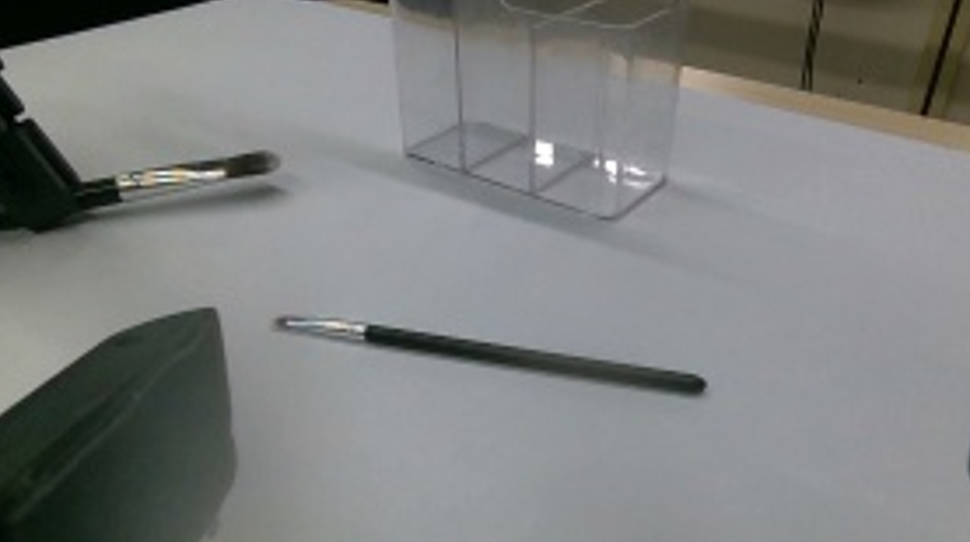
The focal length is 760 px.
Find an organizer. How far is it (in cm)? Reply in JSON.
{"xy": [541, 26], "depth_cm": 30.4}
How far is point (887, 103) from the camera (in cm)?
144.5
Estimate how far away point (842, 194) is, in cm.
35.8
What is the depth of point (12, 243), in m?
0.318
